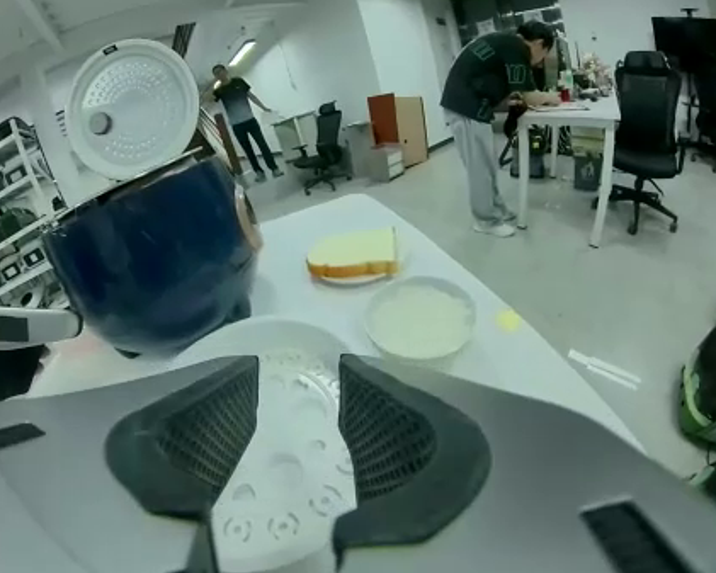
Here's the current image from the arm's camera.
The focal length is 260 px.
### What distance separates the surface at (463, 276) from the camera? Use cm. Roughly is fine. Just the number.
32

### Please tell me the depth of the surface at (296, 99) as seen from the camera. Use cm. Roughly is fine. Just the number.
342

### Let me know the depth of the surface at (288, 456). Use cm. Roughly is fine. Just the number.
19

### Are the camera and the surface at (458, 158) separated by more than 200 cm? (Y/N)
Y

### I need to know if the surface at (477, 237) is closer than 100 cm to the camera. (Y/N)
N

